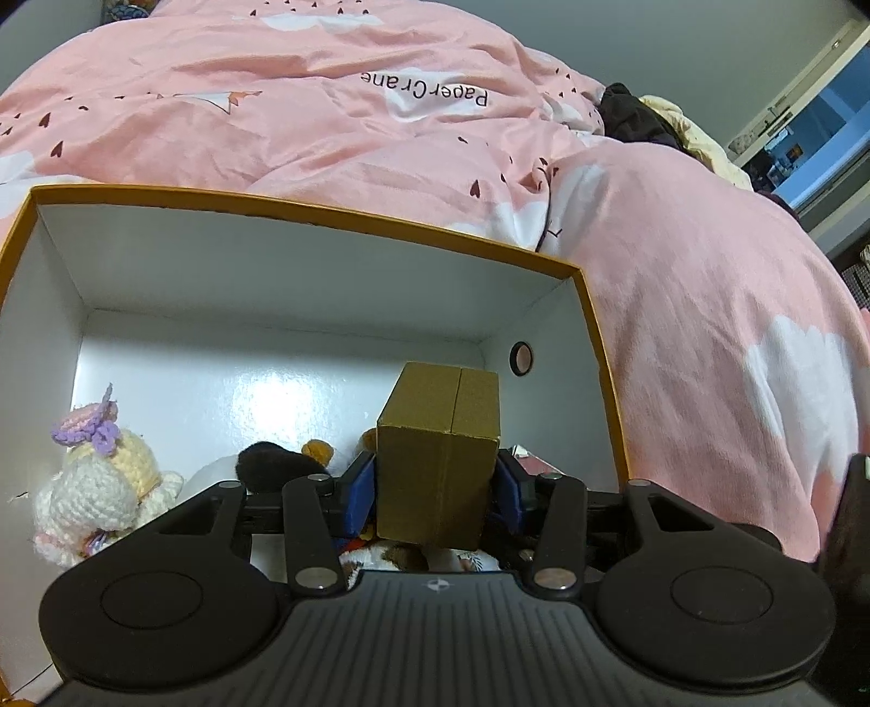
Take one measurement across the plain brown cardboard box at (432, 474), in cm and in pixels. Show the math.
True span ≈ 7.1 cm
Endpoints: (425, 545), (445, 365)
Apparent span = sqrt((445 - 425)^2 + (545 - 365)^2) = 181 px
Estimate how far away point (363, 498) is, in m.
0.117
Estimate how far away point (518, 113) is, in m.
0.495
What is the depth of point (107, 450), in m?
0.125
